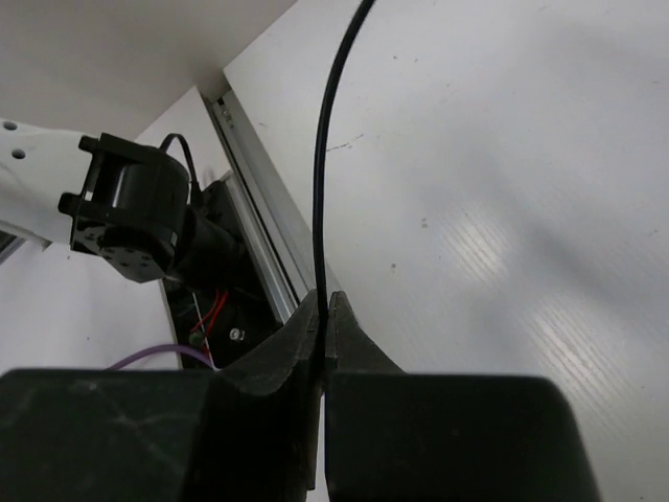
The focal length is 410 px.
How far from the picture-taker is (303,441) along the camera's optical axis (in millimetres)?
59

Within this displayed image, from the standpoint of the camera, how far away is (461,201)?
0.31 metres

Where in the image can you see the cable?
(320,157)

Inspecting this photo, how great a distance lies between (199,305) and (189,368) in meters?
0.06

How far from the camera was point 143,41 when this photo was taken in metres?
0.49

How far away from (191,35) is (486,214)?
43.6 cm

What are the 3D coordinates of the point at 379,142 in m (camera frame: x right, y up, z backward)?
(0.032, 0.094, -0.367)

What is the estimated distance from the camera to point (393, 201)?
0.34 metres

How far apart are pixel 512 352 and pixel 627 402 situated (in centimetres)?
6.1

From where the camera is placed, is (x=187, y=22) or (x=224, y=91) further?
(x=224, y=91)

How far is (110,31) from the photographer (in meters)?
0.47

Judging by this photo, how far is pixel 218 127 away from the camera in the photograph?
511mm

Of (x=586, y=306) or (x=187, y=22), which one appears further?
(x=187, y=22)

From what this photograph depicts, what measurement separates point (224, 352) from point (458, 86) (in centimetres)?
30.3

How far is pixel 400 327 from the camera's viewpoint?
0.951ft

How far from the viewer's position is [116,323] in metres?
0.44

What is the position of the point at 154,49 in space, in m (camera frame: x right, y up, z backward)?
(-0.234, 0.245, -0.501)

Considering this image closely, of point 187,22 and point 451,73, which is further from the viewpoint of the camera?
point 187,22
